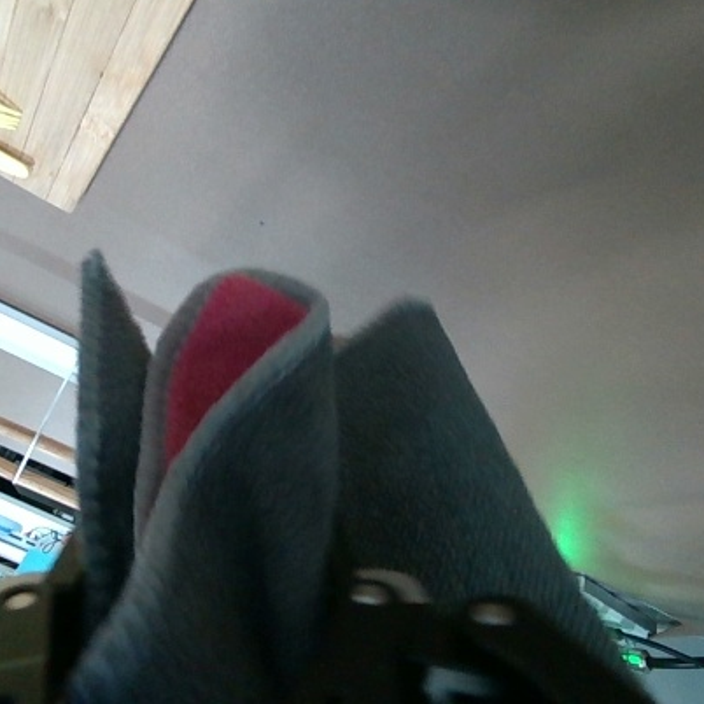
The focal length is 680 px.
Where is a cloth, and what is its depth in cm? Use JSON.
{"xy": [247, 449], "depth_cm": 12.0}
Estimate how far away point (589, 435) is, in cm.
48.2
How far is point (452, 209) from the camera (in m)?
0.333
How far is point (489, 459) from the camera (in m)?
0.155
